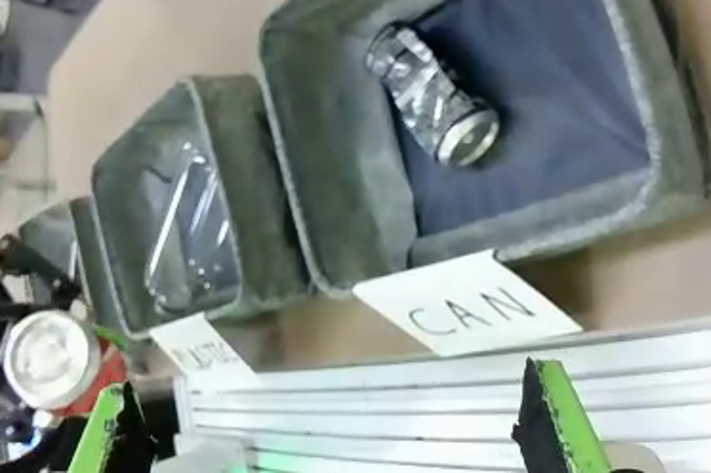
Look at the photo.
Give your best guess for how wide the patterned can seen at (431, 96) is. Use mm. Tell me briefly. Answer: Roughly 51 millimeters.
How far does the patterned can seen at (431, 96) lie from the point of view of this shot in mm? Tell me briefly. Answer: Looks like 464 millimeters.
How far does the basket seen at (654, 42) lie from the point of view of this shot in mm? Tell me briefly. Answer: Approximately 316 millimeters.
